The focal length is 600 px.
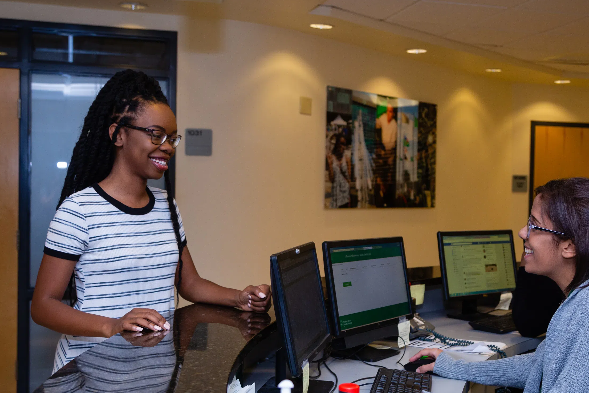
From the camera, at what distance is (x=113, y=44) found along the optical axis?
13.8 feet

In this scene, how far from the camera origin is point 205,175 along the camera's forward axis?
431 centimetres

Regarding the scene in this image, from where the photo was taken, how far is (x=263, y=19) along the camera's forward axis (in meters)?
4.31

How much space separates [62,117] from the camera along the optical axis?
4132 millimetres

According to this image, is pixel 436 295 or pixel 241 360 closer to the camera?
pixel 241 360

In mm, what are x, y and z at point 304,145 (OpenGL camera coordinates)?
(83, 402, -4735)

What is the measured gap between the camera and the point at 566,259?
1613 mm

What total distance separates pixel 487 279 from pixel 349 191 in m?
1.97

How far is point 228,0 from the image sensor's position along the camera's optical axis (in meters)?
3.87

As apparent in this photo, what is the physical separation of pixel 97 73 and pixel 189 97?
2.04ft

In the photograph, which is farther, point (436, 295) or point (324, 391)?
point (436, 295)

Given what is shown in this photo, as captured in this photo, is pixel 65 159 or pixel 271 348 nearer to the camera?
pixel 271 348

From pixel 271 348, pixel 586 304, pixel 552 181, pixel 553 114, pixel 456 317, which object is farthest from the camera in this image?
pixel 553 114

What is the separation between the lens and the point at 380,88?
525 centimetres

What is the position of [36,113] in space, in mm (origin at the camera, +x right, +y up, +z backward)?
(-1712, 552, -4100)

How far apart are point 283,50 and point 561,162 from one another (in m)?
3.98

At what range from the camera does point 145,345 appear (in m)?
1.50

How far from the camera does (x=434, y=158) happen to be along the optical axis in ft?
19.0

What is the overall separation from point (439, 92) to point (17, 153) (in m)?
3.75

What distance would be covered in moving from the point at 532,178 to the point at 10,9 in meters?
5.44

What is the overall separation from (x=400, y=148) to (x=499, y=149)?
5.69 feet

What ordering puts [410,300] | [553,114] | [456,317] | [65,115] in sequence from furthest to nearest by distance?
1. [553,114]
2. [65,115]
3. [456,317]
4. [410,300]

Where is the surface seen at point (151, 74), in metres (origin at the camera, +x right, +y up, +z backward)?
(-0.99, 0.85, -4.25)
